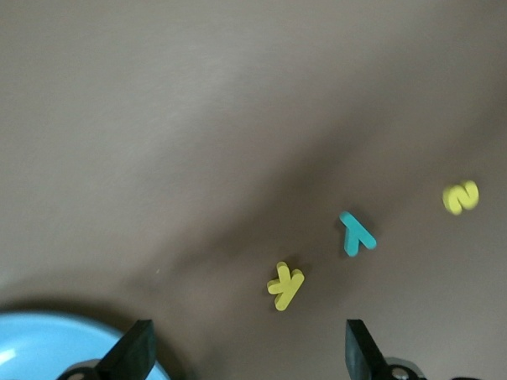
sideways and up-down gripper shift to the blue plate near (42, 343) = 15.1 cm to the left / 4.1 cm down.
